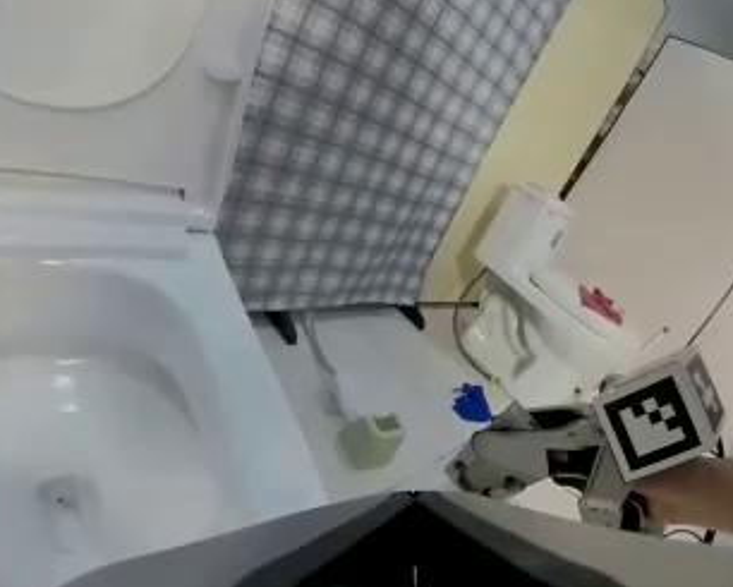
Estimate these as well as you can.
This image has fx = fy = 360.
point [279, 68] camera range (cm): 60
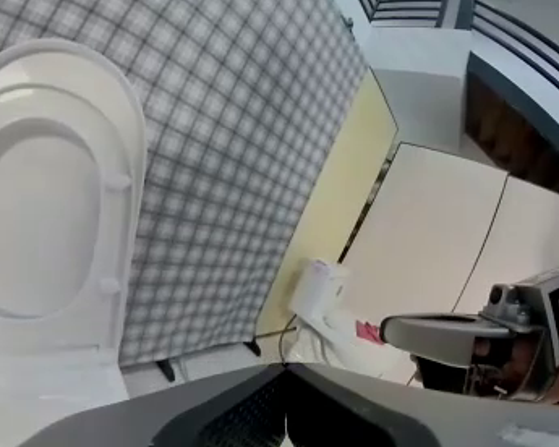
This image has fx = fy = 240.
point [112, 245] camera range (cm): 37
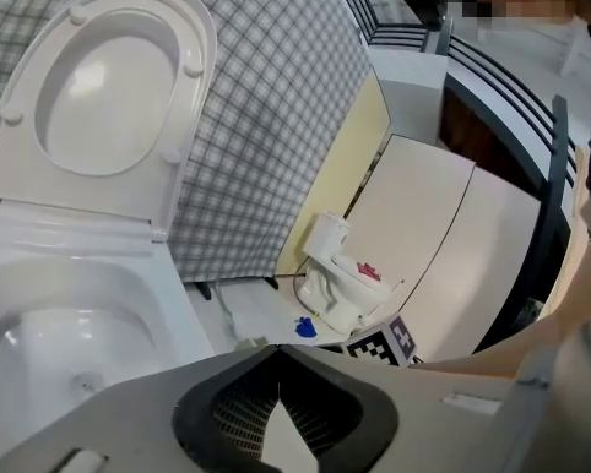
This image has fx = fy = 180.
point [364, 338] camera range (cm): 22
